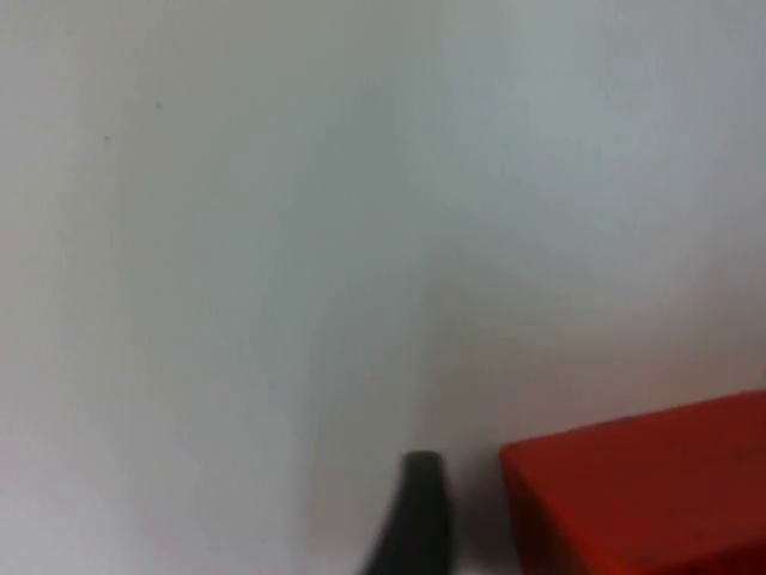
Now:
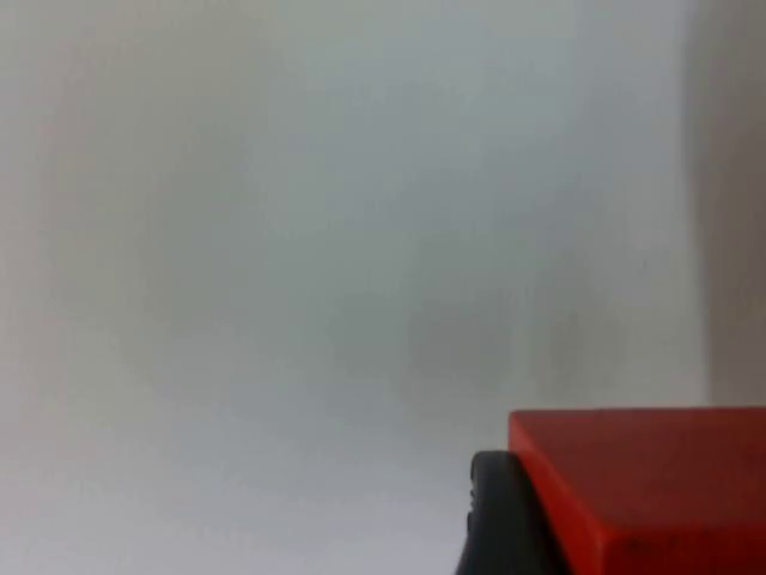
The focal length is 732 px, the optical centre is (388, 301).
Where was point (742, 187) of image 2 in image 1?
out of view
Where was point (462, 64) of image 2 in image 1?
out of view
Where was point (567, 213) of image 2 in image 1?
out of view
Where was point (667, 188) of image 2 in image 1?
out of view
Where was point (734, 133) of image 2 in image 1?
out of view
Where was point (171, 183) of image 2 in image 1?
out of view
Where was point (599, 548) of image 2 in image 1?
on the gripper
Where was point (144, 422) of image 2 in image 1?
[112, 337]
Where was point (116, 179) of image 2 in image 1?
out of view
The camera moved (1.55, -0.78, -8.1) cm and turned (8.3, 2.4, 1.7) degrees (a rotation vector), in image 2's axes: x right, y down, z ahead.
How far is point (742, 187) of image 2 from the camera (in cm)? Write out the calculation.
In image 1: out of view, so can't triangulate
Depth ≈ 22.8 cm
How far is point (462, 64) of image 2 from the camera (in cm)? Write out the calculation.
In image 1: out of view, so can't triangulate
Depth ≈ 21.8 cm
